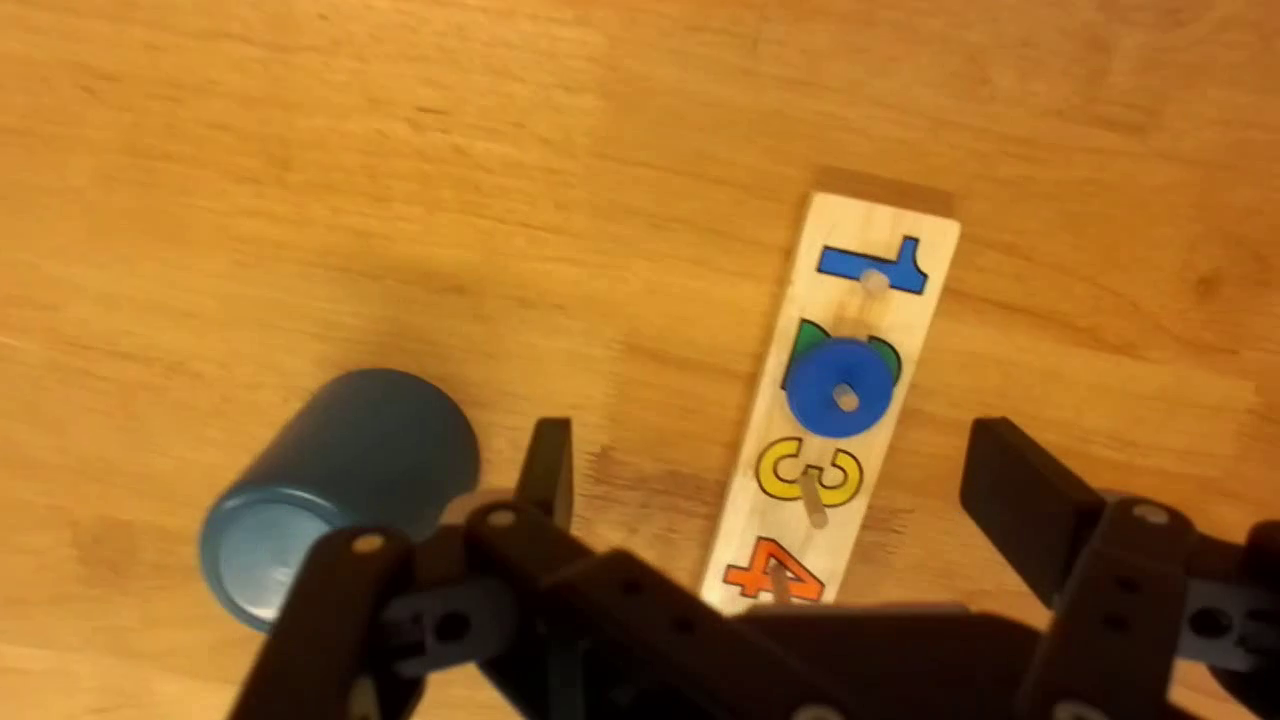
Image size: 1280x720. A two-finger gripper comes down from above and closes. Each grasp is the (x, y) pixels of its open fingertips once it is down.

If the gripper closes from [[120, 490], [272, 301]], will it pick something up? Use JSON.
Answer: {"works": false, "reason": "misses"}

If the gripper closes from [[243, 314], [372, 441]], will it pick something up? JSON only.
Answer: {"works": false, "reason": "finger_hits_object"}

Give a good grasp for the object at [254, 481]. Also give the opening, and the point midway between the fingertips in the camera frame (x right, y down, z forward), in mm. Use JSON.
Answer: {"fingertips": [[239, 425], [369, 537]], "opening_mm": 54, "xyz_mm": [-109, 39, 238]}

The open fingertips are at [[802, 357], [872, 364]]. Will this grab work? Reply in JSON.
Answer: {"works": false, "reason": "too_narrow"}

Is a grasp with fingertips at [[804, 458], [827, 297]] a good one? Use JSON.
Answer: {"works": true}

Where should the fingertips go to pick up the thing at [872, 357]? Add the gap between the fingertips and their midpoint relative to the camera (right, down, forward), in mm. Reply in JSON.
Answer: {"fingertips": [[768, 425], [907, 336]], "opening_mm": 62, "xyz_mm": [75, 7, 281]}

